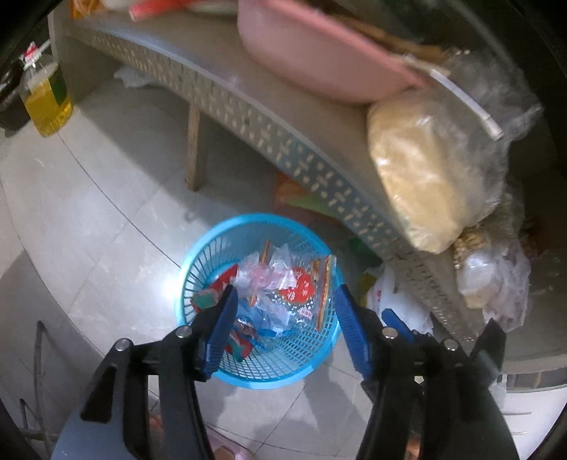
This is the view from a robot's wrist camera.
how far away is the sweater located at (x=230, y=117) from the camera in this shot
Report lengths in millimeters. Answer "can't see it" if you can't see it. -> can't see it
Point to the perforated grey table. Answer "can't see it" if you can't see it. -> (x=284, y=149)
